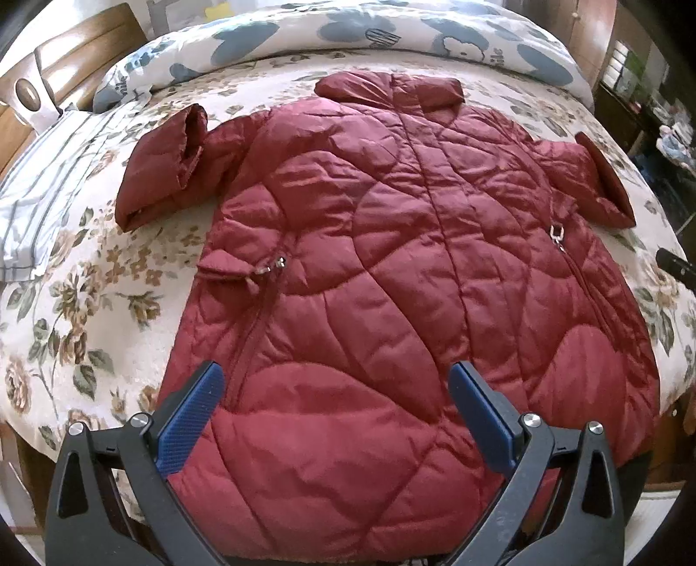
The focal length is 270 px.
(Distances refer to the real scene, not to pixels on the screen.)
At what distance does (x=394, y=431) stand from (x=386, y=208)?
7.47 inches

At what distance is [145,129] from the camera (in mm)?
465

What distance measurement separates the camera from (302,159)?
25.6cm

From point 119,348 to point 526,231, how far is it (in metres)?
0.472

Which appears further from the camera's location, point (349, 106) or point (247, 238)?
point (349, 106)

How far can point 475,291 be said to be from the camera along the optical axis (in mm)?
200

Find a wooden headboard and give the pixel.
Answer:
[65,65]

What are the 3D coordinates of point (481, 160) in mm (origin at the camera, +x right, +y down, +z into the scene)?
(191, -162, 283)

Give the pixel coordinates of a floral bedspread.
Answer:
(78,296)

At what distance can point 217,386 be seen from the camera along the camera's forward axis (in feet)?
0.337

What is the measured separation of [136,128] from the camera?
483mm

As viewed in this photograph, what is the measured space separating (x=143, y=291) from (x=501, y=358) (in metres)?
0.372

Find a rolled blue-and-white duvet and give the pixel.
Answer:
(348,34)

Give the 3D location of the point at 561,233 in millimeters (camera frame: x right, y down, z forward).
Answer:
(270, -61, 230)

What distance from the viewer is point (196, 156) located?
23.9cm

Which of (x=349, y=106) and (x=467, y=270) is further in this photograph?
(x=349, y=106)

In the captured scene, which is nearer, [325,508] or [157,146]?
[325,508]

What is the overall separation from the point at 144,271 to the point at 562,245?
1.662ft

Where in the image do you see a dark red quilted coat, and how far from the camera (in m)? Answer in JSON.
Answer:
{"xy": [391, 270], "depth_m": 0.213}

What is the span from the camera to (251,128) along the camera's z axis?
0.845 feet

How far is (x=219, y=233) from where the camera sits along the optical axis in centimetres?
23.7
